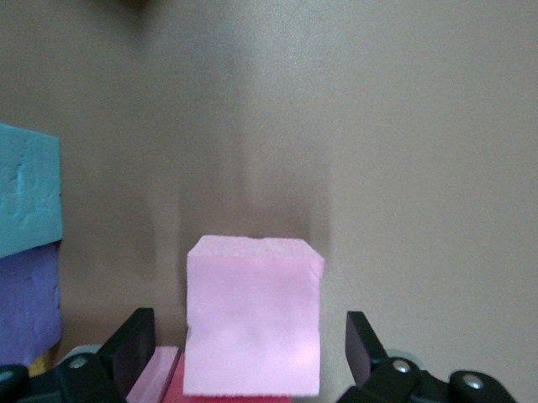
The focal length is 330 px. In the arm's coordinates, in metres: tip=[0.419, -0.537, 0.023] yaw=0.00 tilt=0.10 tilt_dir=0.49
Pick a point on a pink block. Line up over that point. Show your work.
Pink block: at (252, 327)
Going straight down, the gripper lands at: (251, 328)
Offset right in the picture ≈ 0.001 m
Offset up in the picture ≈ 0.012 m
Picture right, in the arm's axes = (cos(yaw), sin(yaw)) = (cos(0.00), sin(0.00)) = (1.000, 0.000)
Picture up, in the arm's axes = (-sin(yaw), cos(yaw)) = (0.000, 1.000)
Move = offset right × picture right + offset up × picture up = 0.001 × (1.000, 0.000) + 0.012 × (0.000, 1.000) = (0.001, 0.012) m
Target = tip + move = (0.419, -0.537) + (0.001, 0.012) = (0.420, -0.525) m
Length of the move = √(0.001² + 0.012²) = 0.012 m
Lined up to begin with (within 0.02 m)? 0.012 < 0.02, so yes
